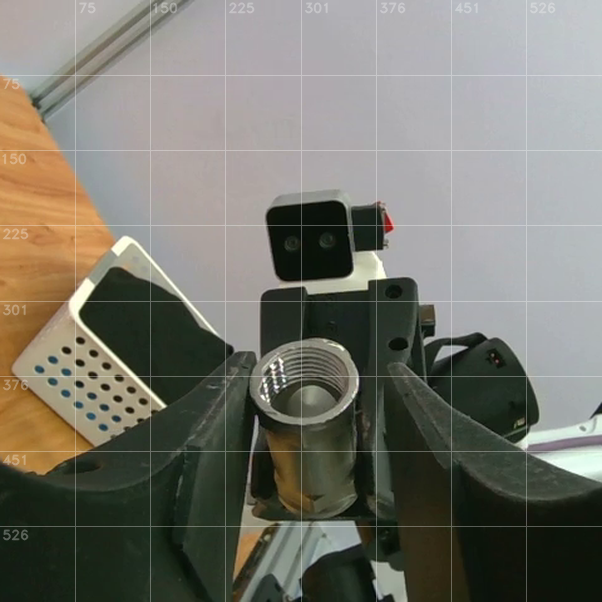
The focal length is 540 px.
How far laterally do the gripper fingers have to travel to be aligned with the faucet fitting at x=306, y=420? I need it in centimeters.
left 0.3 cm
